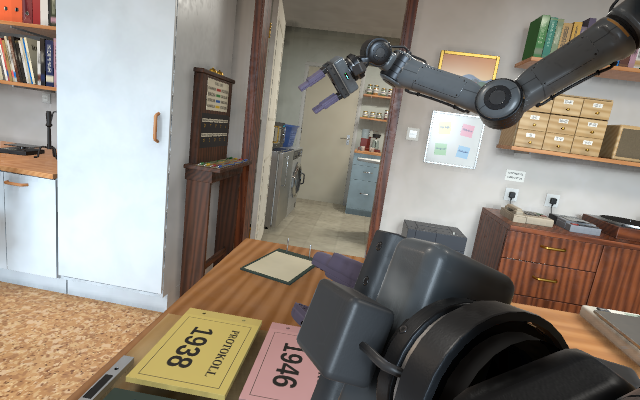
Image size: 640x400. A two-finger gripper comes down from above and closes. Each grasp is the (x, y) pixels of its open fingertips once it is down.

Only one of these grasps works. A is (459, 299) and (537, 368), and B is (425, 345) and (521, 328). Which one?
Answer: A

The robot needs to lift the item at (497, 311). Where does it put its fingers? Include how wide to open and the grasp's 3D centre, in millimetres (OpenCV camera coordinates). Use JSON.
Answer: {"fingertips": [[437, 302], [536, 376]], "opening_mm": 37, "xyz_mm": [52, 44, 118]}

